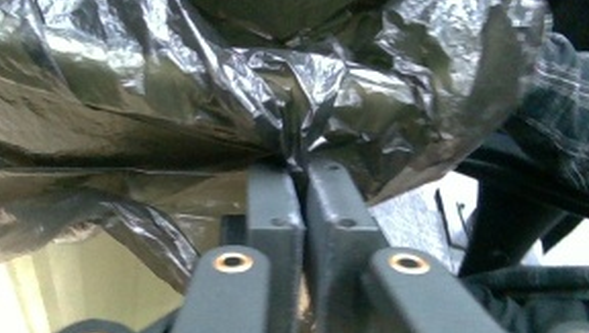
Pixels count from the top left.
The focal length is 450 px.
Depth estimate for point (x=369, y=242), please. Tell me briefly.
The depth at point (x=369, y=242) is 81 mm.

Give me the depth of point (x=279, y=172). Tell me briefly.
The z-distance from the camera to point (x=279, y=172) is 104 mm.

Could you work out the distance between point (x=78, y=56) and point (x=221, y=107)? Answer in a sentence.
Measured in 3D, the distance from point (x=78, y=56) to point (x=221, y=107) is 31 mm.

